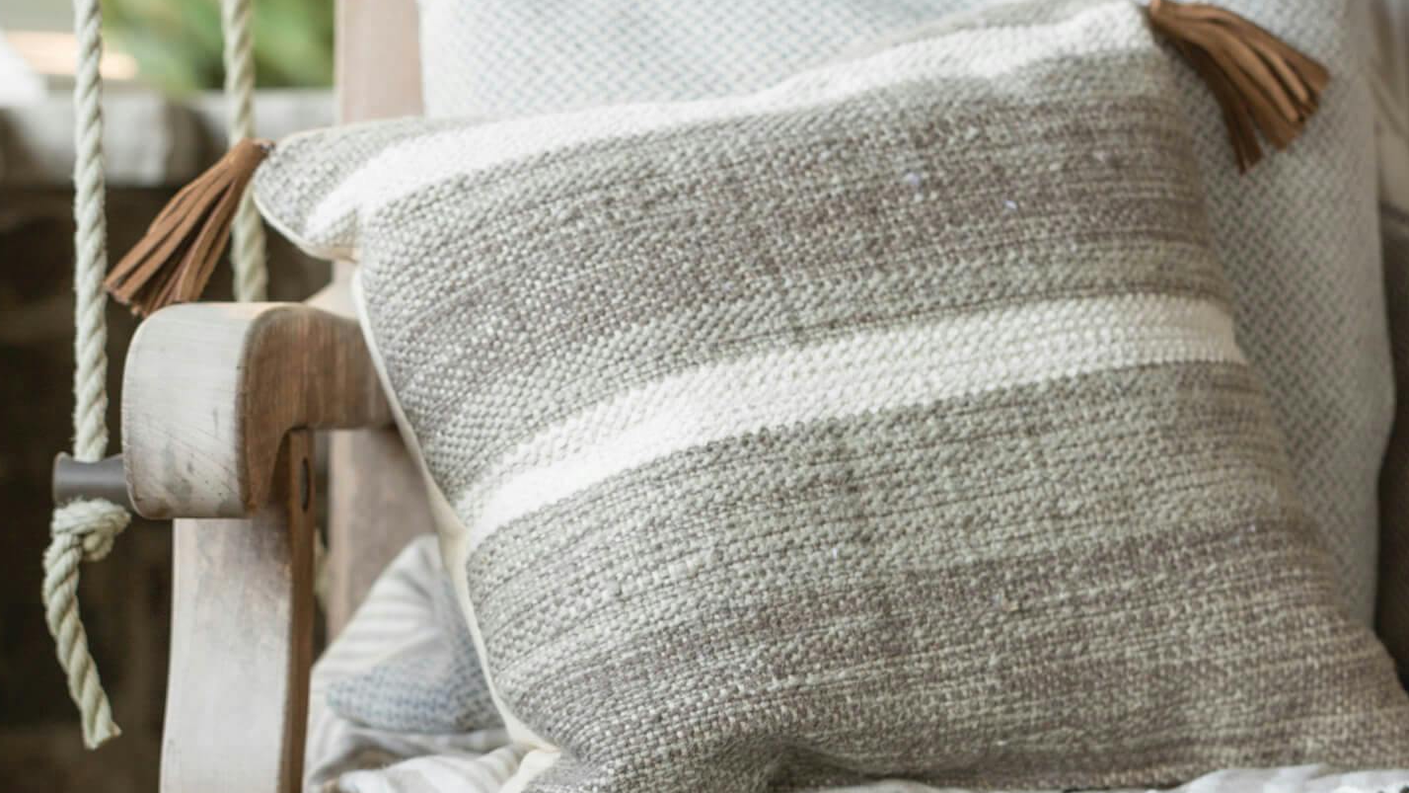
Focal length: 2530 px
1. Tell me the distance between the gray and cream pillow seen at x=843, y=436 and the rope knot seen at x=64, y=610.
Approximately 411 mm.
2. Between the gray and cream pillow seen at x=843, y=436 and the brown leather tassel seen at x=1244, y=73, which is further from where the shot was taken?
That's the brown leather tassel.
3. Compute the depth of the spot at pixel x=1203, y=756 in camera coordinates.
The camera is 1184 mm from the spot at pixel x=1203, y=756.
